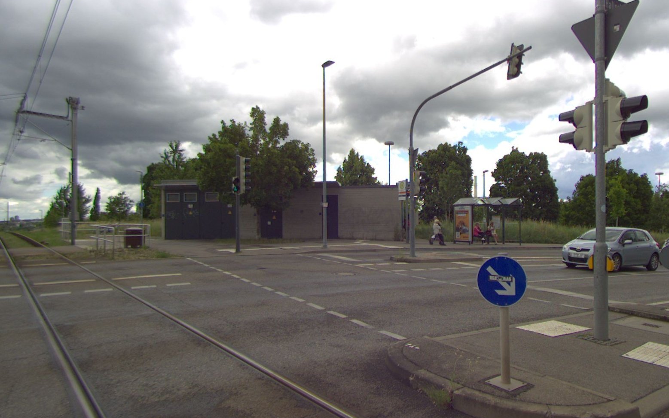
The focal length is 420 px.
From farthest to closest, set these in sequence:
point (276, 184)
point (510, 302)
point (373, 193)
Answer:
1. point (373, 193)
2. point (276, 184)
3. point (510, 302)

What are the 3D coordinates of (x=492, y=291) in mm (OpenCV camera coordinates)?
(1328, 663, 3462)

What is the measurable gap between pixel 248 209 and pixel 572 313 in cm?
2397

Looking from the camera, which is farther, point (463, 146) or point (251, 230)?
point (463, 146)

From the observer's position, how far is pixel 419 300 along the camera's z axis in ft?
26.5

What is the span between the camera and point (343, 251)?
1855cm

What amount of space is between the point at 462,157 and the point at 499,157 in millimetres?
4952

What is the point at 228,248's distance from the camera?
20.0 m

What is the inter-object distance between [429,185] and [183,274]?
3032 cm

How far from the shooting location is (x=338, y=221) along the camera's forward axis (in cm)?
2766

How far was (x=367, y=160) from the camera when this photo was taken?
46.4 meters

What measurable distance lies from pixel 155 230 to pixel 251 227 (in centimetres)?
1177

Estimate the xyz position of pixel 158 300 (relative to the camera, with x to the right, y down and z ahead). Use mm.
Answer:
(-3469, 1756, 8680)

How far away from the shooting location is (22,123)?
25.9 meters

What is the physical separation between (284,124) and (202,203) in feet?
28.8

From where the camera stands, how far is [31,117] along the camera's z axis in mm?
26135

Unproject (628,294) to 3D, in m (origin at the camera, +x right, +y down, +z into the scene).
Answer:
(6.52, 1.81, 8.89)

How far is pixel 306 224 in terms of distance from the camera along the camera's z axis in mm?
27986

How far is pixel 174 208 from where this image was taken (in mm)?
29612

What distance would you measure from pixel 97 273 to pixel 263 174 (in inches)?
433

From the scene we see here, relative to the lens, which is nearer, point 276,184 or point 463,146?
point 276,184

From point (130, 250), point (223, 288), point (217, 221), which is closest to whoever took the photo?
point (223, 288)

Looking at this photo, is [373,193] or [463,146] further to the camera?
[463,146]
